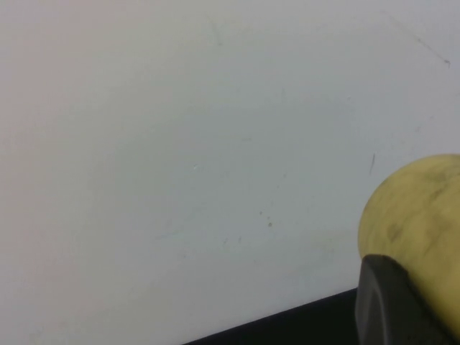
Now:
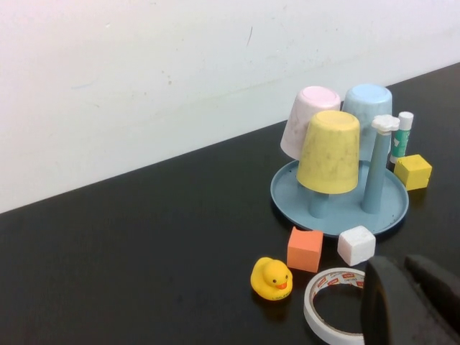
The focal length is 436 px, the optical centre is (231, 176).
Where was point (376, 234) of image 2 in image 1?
out of view
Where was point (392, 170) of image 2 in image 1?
out of view
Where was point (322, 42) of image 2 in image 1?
out of view
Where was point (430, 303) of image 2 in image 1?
on the gripper
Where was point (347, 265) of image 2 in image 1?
out of view
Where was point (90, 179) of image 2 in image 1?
out of view
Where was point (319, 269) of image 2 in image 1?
out of view
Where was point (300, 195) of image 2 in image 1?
out of view
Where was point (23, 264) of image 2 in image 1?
out of view
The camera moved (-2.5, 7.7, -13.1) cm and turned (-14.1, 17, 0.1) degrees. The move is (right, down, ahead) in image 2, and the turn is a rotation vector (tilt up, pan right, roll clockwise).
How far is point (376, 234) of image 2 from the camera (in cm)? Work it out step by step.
Same point in image 1: out of view, so can't triangulate
Depth by eye: about 58.6 cm
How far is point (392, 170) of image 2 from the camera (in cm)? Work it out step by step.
Same point in image 1: out of view, so can't triangulate
Depth by eye: about 72.1 cm
